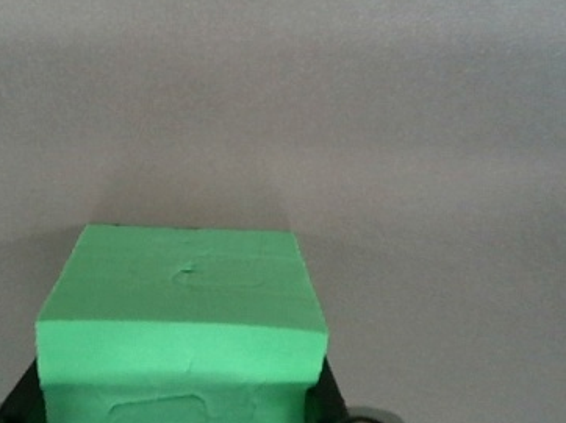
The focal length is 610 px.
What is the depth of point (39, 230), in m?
0.18
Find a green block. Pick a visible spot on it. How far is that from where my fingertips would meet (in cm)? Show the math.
Where the fingertips would meet: pixel (182, 394), depth ~ 16.4 cm
Green block: pixel (182, 337), depth ~ 12.8 cm
Ahead = object depth - fingertip depth = 12.8 - 16.4 = -3.6 cm
Right of the fingertips ~ 0.2 cm
Down from the fingertips ~ -2.6 cm
Total distance = sqrt(ahead**2 + right**2 + down**2) = sqrt((-3.6)**2 + 0.2**2 + (-2.6)**2) = 4.4 cm
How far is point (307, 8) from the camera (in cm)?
16.4
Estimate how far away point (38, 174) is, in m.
0.17
